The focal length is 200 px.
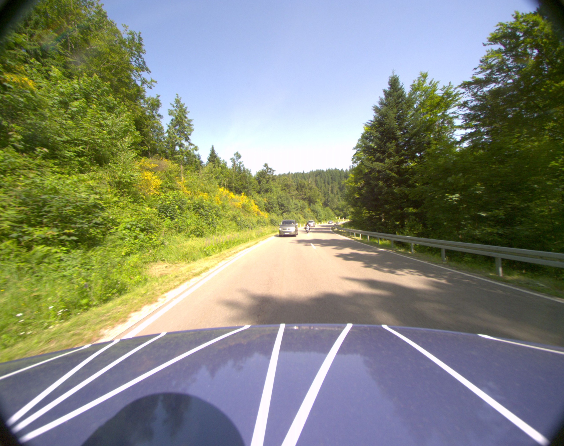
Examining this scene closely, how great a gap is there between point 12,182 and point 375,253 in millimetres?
14253

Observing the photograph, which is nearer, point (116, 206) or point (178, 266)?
point (178, 266)

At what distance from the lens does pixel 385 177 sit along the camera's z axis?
80.5 ft

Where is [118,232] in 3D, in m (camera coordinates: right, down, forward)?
(-7.35, 0.30, 8.82)

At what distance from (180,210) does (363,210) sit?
25027 mm

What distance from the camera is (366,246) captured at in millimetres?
13416

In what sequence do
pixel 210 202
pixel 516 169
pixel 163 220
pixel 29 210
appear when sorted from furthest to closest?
pixel 210 202 → pixel 163 220 → pixel 516 169 → pixel 29 210

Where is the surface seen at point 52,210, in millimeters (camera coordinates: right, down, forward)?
(-7731, -512, 6649)

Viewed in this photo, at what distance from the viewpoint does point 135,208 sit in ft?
35.9

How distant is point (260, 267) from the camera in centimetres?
760

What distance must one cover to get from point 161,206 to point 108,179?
2867mm

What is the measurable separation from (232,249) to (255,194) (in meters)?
56.4

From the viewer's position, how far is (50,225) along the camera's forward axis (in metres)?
5.75

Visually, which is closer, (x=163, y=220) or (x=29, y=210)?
(x=29, y=210)

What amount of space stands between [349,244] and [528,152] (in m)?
9.62

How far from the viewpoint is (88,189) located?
7789mm

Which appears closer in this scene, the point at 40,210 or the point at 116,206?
the point at 40,210

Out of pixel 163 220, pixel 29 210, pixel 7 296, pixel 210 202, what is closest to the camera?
pixel 7 296

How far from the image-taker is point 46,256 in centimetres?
574

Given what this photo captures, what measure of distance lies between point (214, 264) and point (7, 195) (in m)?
6.79

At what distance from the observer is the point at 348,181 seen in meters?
33.8

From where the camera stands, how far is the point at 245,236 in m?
19.9

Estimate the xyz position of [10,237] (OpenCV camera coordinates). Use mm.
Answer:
(-7318, 318, 5320)
